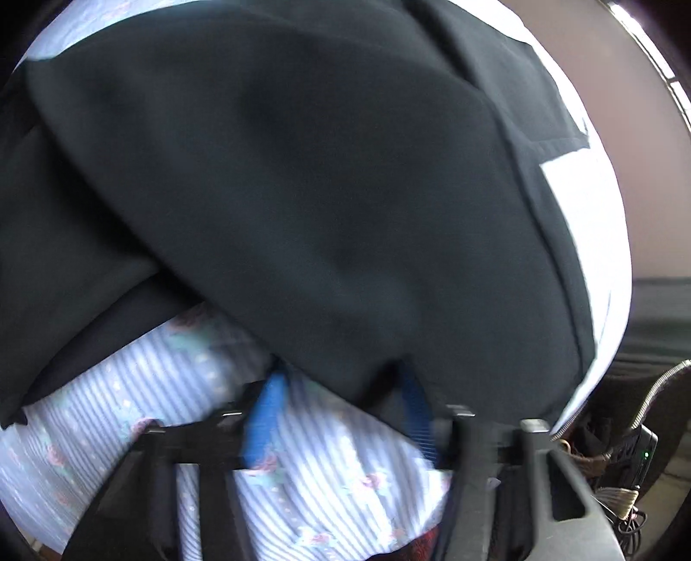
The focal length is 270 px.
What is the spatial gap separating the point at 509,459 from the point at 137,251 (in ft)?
0.478

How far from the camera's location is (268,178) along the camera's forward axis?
0.095m

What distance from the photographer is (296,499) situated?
108 millimetres

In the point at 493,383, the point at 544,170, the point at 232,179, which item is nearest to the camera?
the point at 232,179

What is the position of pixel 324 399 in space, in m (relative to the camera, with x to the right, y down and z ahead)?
(-0.008, 0.050, 0.117)

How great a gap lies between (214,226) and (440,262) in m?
0.098

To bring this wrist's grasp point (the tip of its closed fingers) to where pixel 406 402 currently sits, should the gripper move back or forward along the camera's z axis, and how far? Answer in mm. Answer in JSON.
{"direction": "back", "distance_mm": 34}

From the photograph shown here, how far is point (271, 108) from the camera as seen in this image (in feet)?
0.295

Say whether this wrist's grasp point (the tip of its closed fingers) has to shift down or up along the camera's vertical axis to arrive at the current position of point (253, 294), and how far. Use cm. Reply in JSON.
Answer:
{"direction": "up", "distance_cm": 3.4}

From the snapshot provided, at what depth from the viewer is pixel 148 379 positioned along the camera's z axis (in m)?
0.092

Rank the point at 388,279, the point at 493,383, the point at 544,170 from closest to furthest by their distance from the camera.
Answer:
1. the point at 388,279
2. the point at 493,383
3. the point at 544,170

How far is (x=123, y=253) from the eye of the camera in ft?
0.235

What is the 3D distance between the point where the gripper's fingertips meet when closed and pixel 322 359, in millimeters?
34

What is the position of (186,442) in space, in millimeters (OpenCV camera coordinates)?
(-48, 46, 62)

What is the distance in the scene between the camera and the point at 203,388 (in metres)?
0.100

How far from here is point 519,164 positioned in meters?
0.133

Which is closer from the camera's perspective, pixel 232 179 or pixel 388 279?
pixel 232 179

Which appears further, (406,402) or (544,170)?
(544,170)

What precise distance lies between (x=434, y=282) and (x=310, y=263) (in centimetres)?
5.9

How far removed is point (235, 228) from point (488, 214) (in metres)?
0.127

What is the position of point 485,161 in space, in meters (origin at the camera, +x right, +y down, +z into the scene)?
(0.084, -0.077, 0.124)

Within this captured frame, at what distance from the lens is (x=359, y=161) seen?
103 millimetres

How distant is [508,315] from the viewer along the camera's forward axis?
131mm

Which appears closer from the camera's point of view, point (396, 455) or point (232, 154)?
point (232, 154)

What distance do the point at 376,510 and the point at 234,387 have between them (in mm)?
114

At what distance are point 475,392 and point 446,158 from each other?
0.129 metres

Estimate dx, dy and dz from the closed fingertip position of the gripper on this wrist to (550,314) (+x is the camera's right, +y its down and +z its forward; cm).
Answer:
(14.7, -2.0, 1.3)
